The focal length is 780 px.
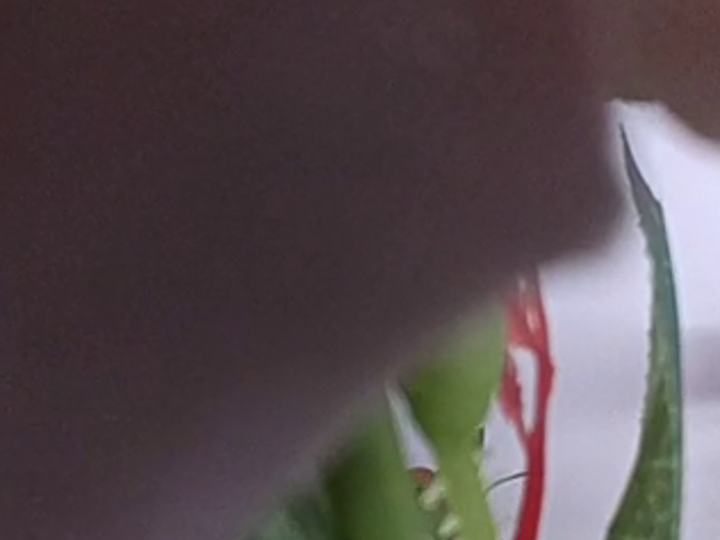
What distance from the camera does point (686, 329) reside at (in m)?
0.42

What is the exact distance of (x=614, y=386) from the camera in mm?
437

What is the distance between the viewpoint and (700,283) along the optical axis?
1.368 ft

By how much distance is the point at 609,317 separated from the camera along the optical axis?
426mm

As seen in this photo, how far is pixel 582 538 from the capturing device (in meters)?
0.47

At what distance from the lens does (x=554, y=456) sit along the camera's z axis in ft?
1.48
